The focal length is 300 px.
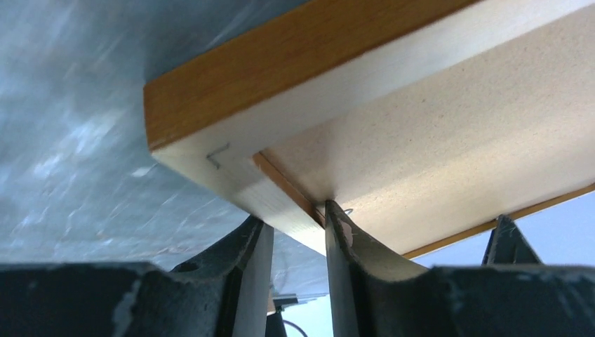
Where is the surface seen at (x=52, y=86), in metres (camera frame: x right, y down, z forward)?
(-0.051, -0.017, 0.062)

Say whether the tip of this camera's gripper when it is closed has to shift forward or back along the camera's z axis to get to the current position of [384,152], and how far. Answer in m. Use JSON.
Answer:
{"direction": "back", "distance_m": 0.030}

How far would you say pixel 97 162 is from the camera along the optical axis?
0.086 m

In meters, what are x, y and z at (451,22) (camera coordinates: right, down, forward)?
(0.028, -0.028, 0.056)

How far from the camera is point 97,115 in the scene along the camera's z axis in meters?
0.071

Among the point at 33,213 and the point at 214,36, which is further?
the point at 33,213

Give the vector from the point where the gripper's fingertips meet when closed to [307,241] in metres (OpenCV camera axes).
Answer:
(0.005, 0.023, 0.027)

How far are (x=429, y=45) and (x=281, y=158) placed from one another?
55 millimetres

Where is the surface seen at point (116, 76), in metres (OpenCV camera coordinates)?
(-0.040, -0.020, 0.064)

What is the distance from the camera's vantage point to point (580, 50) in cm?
9.5

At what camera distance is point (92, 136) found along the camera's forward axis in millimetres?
77

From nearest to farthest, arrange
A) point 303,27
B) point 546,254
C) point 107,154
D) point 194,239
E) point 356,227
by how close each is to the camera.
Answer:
point 303,27
point 107,154
point 356,227
point 194,239
point 546,254

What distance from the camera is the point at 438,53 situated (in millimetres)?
63

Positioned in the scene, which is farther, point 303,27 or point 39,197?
point 39,197

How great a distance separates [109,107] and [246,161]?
0.113 feet

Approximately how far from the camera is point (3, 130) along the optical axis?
6.7 centimetres

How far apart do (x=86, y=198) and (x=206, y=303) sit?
7.8 centimetres

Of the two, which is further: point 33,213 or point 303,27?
point 33,213

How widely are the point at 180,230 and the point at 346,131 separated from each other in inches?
3.79

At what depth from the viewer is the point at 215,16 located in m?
0.059

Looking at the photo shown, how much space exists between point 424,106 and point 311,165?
43mm

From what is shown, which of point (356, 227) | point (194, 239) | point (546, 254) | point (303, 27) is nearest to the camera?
point (303, 27)

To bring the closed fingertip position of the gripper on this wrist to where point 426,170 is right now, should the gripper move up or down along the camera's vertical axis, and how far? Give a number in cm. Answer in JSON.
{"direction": "up", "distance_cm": 1.8}

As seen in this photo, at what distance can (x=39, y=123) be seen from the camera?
68mm

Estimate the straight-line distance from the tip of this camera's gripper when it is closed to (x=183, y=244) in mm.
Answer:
67

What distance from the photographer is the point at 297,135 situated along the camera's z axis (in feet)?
0.300
